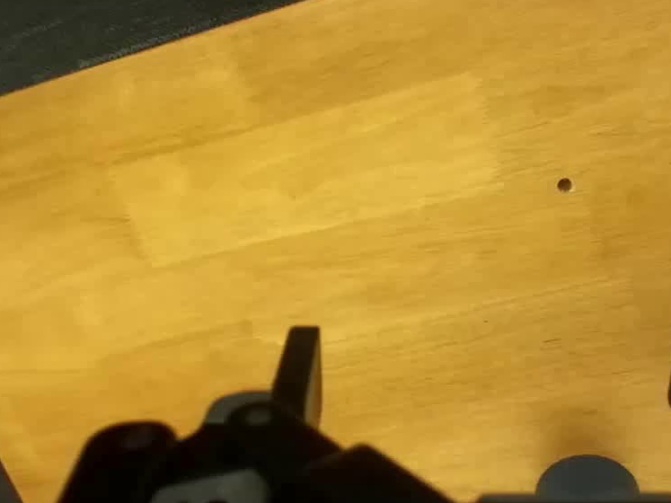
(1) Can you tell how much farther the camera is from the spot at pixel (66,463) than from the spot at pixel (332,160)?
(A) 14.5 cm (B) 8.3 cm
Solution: A
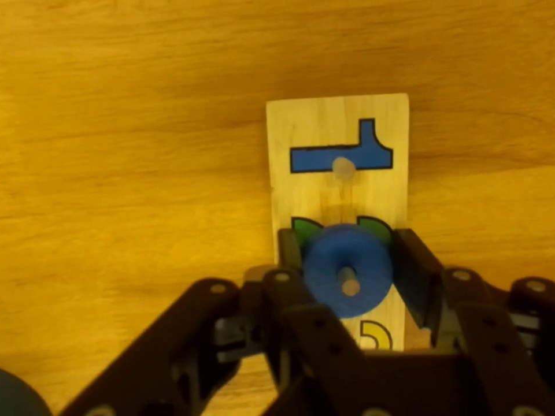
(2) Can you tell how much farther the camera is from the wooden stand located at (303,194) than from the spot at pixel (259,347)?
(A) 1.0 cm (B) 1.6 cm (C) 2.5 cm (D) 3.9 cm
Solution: D
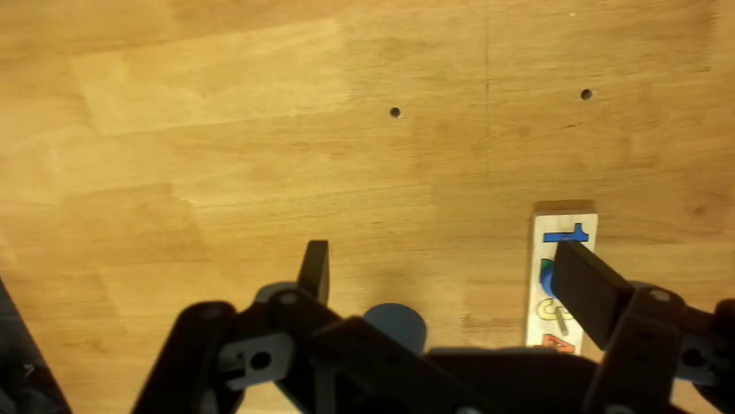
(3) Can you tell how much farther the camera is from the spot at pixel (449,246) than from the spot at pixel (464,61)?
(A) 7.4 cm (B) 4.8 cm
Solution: A
